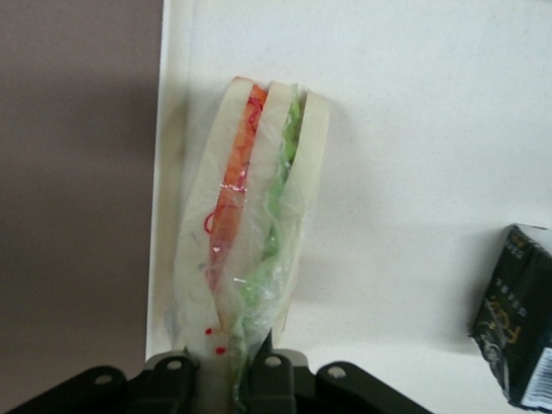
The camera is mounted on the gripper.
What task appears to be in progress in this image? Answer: A gripper appears to be grasping or handling a packaged food item.
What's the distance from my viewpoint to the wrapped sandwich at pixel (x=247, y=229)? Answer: Approx. 13.9 cm
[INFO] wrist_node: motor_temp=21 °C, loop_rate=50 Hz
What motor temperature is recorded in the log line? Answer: The recorded motor temperature is 21 °C.
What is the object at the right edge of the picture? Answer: A dark package with a barcode
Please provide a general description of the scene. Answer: A sandwich in clear plastic wrapping, with red and green fillings visible, lies between the black fingers of a gripper. Beneath it is a pale, off-white surface with a raised edge, and a dark package is partly visible on the right. A plain brownish-grey area occupies the left side of the view.
